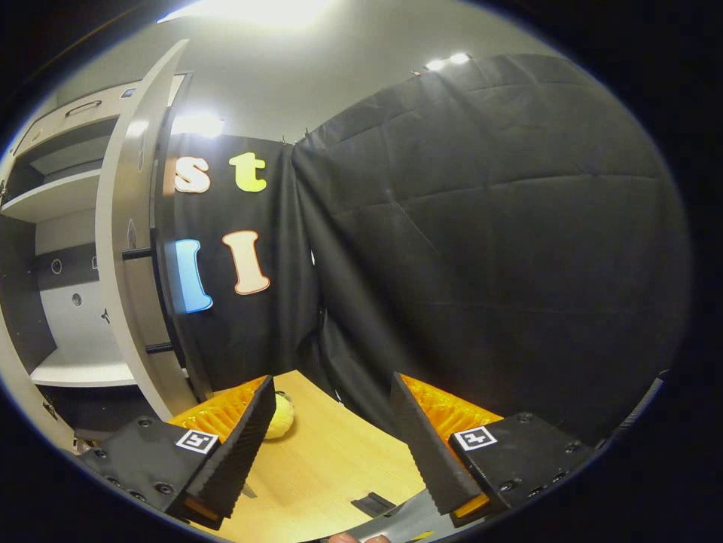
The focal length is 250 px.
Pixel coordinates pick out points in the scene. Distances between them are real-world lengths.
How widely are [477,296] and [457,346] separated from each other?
0.20m

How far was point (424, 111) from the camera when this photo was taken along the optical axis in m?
0.62

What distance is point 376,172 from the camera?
0.82 m

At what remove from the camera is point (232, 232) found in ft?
3.06

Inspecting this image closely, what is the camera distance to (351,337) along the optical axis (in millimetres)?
1053

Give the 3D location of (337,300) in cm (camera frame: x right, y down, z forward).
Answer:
(-10.5, 14.8, 106.2)

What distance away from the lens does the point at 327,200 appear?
1.02m

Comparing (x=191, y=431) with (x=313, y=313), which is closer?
(x=191, y=431)

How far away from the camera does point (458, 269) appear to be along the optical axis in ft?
2.20

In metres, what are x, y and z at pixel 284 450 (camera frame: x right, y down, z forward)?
(-0.189, 0.555, 0.452)

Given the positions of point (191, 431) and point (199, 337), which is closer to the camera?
point (191, 431)

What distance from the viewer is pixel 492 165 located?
20.95 inches

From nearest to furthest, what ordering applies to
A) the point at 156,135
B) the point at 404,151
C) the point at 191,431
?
the point at 191,431, the point at 156,135, the point at 404,151

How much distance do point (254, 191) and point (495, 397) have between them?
4.631 feet

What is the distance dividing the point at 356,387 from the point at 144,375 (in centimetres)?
99.6

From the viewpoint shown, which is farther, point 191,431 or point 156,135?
point 156,135

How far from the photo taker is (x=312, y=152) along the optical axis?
107.9 cm

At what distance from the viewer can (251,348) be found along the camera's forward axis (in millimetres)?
935

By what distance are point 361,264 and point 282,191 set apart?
649 millimetres

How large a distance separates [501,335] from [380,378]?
22.65 inches

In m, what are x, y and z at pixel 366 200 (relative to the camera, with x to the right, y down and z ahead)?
(0.024, -0.302, 0.872)

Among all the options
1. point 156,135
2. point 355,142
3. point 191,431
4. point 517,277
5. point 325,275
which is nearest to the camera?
point 191,431

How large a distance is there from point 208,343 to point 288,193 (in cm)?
92.5
